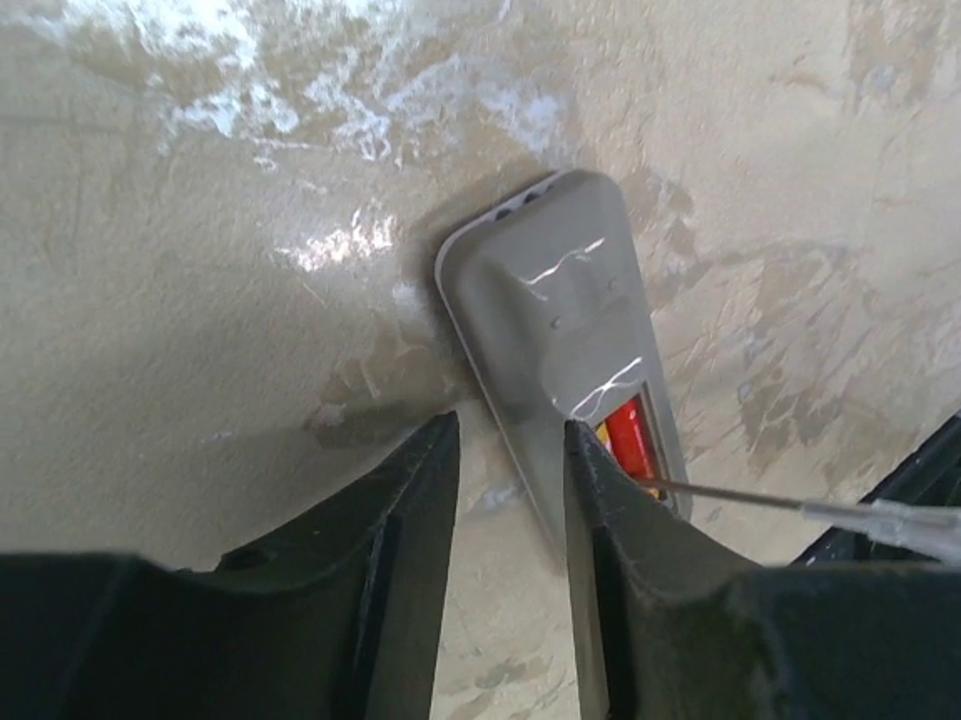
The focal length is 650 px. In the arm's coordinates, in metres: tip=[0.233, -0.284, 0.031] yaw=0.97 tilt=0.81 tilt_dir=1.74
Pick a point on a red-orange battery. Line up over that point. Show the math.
Red-orange battery: pixel (632, 453)
Where the gripper would land: (479, 411)
Error right in the picture ≈ 0.047 m
Error up in the picture ≈ -0.024 m
Picture right, in the arm's axes = (cos(yaw), sin(yaw)) = (cos(0.97), sin(0.97)) = (0.565, 0.825)
Picture up, in the arm's axes = (-sin(yaw), cos(yaw)) = (-0.825, 0.565)
Move = error right × picture right + error up × picture up = 0.047 × (0.565, 0.825) + (-0.024) × (-0.825, 0.565) = (0.046, 0.025) m
Goal = tip + move = (0.233, -0.284) + (0.046, 0.025) = (0.279, -0.259) m
Distance to move = √(0.046² + 0.025²) = 0.052 m
Lined up already (within 0.02 m)? 0.052 ≥ 0.02, so no
